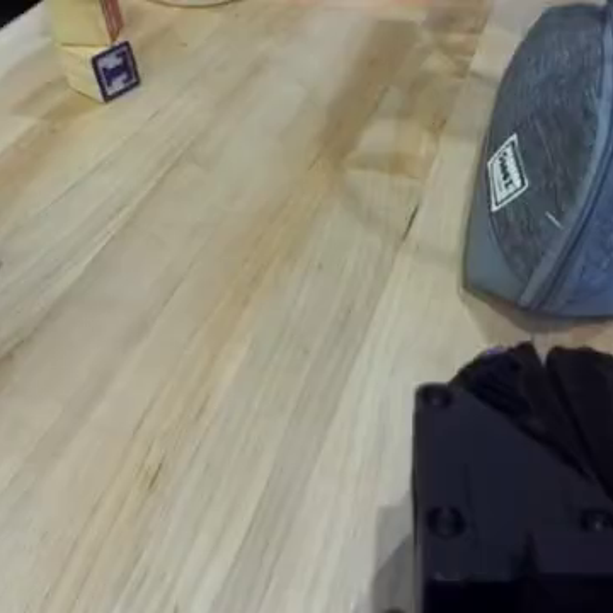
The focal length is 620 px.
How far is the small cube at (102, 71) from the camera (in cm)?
35.9
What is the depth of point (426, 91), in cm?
41.0
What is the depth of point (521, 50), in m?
0.359
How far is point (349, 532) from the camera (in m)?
0.220
